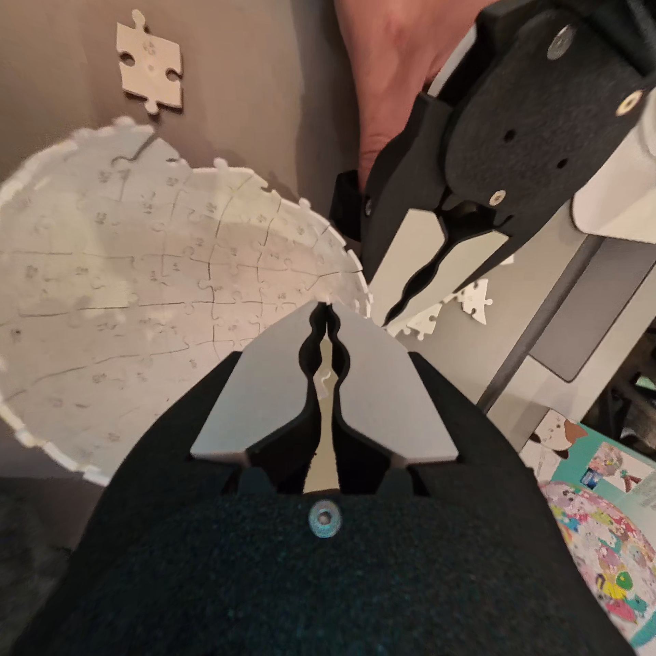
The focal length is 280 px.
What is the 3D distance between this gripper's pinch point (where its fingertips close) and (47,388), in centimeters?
11.3

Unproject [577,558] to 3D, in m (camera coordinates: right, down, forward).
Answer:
(0.230, 0.213, 0.254)

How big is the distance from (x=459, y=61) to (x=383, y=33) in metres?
0.041

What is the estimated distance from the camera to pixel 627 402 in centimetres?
156.7

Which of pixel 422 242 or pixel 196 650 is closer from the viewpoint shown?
pixel 196 650

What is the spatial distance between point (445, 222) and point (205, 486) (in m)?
0.139

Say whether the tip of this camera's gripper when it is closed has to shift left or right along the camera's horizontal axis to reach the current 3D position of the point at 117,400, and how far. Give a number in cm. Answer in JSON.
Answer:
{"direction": "left", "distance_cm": 9.4}

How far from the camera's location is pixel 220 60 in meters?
0.146

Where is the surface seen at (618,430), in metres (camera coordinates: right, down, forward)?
(1.529, 0.540, 1.449)

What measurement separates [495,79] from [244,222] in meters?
0.118

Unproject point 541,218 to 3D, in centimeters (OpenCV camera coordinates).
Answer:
(9.8, -5.0, 12.6)

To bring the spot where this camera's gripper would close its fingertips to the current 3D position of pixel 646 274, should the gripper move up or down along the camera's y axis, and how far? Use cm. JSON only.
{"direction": "up", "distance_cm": 4.9}

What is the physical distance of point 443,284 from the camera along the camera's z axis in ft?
0.490

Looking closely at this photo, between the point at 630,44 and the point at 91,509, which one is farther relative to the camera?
the point at 91,509

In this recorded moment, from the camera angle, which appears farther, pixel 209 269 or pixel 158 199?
pixel 209 269

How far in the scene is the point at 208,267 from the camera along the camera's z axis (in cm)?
16.5

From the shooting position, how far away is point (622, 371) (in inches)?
60.52

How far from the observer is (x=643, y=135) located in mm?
240

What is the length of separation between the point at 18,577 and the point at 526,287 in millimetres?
445

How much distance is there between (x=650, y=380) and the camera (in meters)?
1.640

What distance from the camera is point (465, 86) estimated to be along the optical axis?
83 mm

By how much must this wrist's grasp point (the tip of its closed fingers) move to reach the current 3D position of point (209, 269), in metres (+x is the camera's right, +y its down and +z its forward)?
(-0.071, -0.025, 0.023)

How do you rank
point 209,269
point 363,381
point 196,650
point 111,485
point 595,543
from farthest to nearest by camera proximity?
point 595,543 → point 209,269 → point 363,381 → point 111,485 → point 196,650

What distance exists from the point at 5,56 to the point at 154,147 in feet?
0.338

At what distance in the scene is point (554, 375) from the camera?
0.307 metres

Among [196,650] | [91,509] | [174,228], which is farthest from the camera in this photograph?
[91,509]
